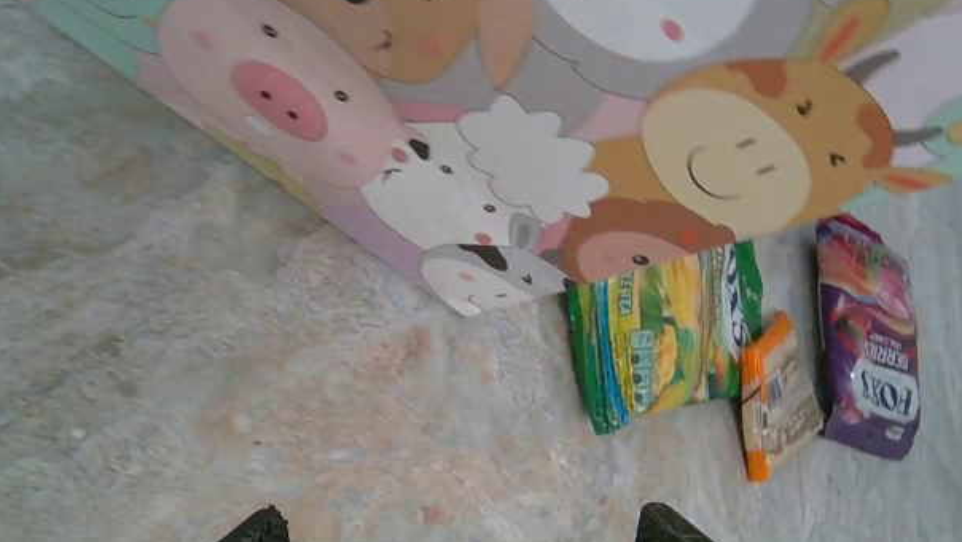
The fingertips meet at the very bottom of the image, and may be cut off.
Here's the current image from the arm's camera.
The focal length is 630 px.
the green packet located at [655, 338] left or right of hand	Right.
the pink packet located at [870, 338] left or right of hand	Right.
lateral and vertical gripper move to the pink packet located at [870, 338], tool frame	291 millimetres right / 137 millimetres down.
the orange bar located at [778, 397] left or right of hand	Right.
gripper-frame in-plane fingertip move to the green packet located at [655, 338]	87 millimetres right / 60 millimetres down.
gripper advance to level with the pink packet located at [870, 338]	313 millimetres.
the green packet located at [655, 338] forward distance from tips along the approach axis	173 millimetres.
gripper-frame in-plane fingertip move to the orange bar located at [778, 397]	179 millimetres right / 124 millimetres down.
